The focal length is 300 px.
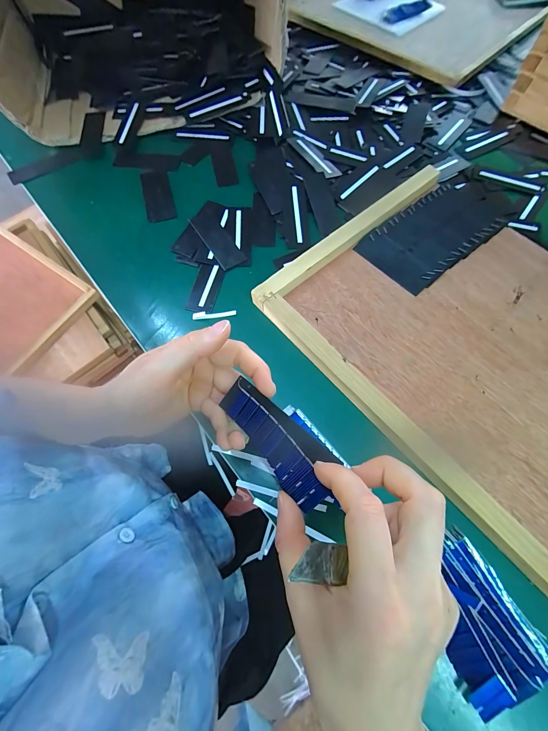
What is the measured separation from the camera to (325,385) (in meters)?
0.302

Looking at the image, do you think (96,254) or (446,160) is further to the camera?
(446,160)

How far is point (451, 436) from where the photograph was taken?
0.278 meters

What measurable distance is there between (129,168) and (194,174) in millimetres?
90

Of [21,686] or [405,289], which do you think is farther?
[405,289]

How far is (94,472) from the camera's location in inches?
10.01

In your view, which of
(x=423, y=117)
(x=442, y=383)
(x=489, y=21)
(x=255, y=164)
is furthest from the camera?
(x=489, y=21)

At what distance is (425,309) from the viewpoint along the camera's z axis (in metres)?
0.327

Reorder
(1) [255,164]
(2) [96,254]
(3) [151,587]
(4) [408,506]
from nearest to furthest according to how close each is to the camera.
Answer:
(4) [408,506] < (3) [151,587] < (2) [96,254] < (1) [255,164]

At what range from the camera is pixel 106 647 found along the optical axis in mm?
170

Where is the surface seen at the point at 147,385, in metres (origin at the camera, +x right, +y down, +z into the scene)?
(-0.083, 0.012, 0.202)

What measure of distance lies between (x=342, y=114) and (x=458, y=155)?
0.618 ft

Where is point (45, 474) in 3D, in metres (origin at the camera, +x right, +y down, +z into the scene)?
(-0.160, 0.076, 0.216)

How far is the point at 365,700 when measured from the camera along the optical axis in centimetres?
12.7

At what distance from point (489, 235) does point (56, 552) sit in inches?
20.27

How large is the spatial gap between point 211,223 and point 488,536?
426 mm

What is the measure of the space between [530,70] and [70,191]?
669 mm

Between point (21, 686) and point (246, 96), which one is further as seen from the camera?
point (246, 96)

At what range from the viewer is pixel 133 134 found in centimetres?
45.5

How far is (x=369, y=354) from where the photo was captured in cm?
30.8

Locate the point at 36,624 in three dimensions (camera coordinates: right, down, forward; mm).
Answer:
(-134, 146, 176)

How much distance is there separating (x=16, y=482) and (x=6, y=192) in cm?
229.9

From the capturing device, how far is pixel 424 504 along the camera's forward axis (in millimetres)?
144
